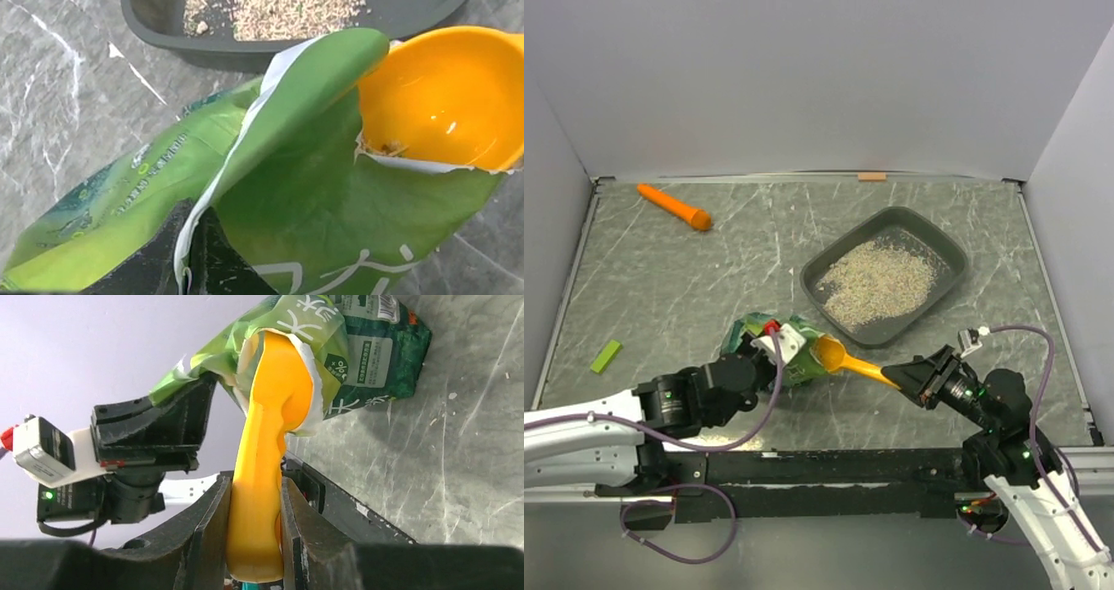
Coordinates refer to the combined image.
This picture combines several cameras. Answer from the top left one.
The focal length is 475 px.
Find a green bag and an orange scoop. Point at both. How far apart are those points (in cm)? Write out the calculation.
Green bag: at (315, 215), depth ~ 16.4 cm
Orange scoop: at (460, 94), depth ~ 18.7 cm
Offset in the image plane ~ 7.7 cm
Depth offset = 18.7 - 16.4 = 2.3 cm
Total distance = sqrt(offset in the image plane**2 + depth offset**2) = sqrt(7.7**2 + 2.3**2) = 8.0 cm
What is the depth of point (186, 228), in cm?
11.6
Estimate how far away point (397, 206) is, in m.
0.167
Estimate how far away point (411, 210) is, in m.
0.167
